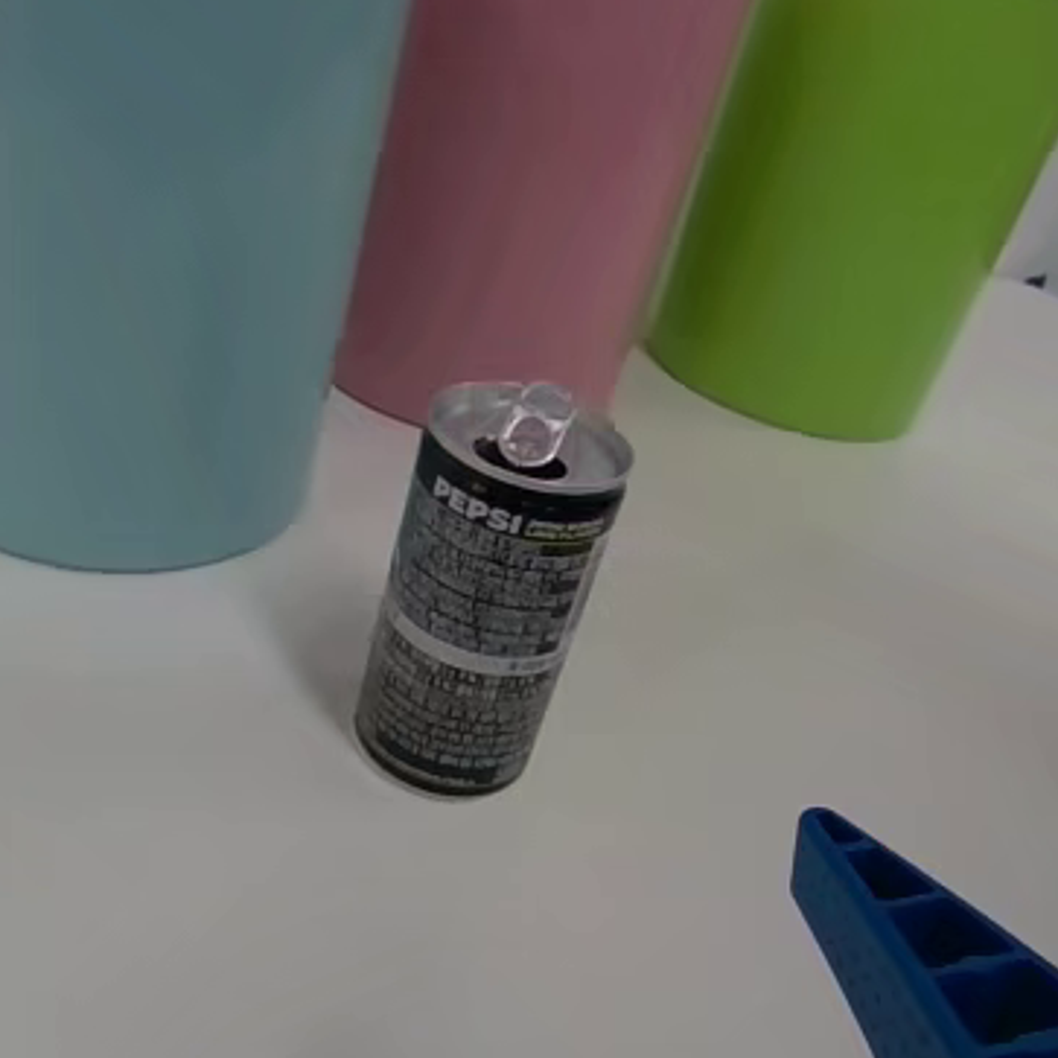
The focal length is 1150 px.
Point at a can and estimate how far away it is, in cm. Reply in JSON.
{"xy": [494, 590], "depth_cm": 28.0}
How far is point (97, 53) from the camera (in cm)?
28.6
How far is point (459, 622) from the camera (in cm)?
28.7
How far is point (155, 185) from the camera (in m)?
0.306
